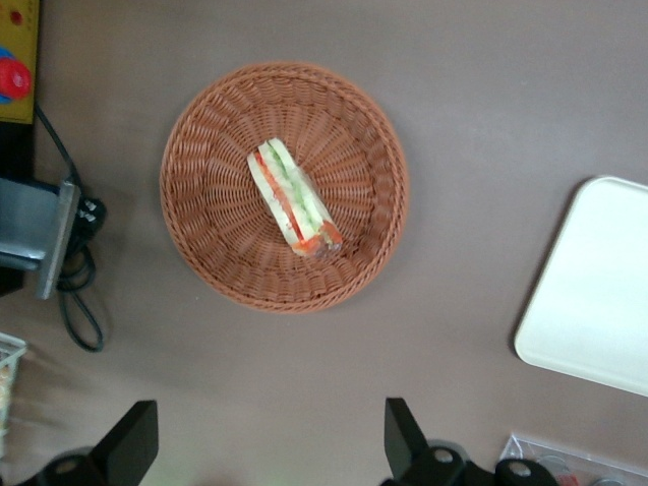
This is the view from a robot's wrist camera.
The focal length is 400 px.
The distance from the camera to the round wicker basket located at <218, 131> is 484 millimeters.
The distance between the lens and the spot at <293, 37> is 474 millimeters.
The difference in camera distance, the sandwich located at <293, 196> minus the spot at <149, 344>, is -151 millimeters.
